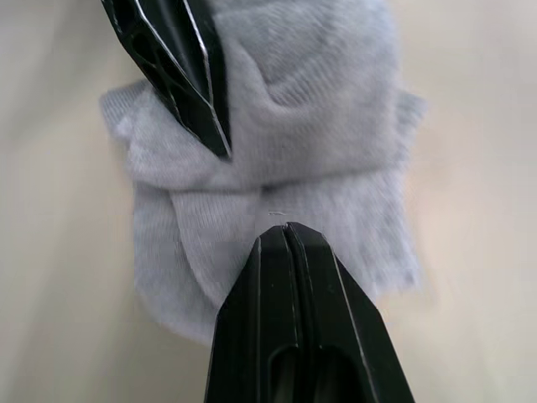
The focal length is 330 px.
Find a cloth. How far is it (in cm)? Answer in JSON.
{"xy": [323, 117], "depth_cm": 8.8}
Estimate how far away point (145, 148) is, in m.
0.10
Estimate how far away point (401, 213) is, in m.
0.10
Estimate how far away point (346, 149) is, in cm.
10.0
